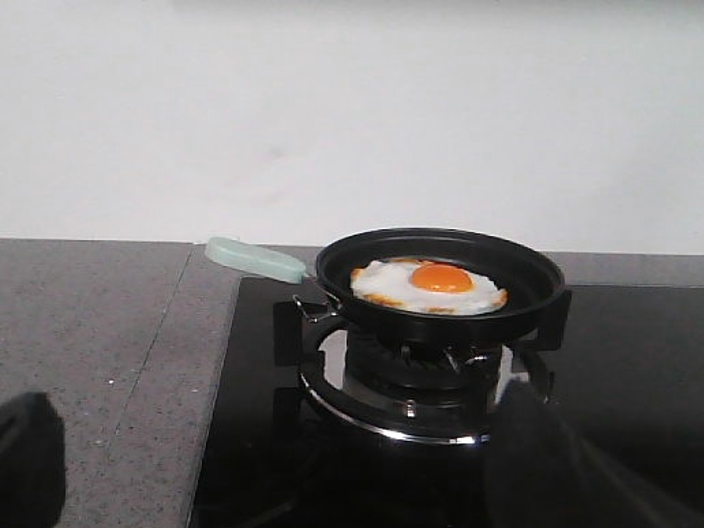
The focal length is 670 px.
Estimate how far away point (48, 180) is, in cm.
71.1
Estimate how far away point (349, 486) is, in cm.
38.6
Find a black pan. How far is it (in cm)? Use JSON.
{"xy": [445, 328], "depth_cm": 38.8}
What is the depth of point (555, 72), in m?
0.659
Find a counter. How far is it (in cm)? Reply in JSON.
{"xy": [10, 329], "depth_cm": 55.5}
